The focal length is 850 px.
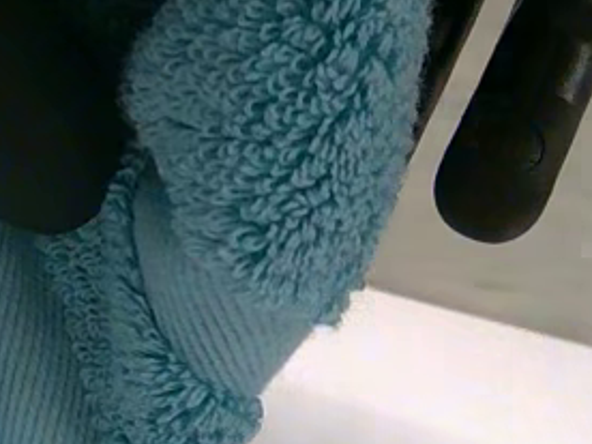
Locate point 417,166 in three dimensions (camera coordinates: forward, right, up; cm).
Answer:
(47.2, 6.6, 3.1)

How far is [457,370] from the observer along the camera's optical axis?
37.7 centimetres

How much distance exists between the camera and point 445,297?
19.20 inches

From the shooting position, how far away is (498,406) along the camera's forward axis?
348 millimetres

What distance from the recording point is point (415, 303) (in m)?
0.47

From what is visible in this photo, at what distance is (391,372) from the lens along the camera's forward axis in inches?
13.85

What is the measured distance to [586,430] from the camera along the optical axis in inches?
13.93

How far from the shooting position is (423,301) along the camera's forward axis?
488 millimetres

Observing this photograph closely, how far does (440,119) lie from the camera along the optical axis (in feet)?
1.53

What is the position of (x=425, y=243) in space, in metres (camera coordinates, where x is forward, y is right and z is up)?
(0.481, 0.072, -0.012)

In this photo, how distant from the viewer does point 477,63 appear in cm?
45.9
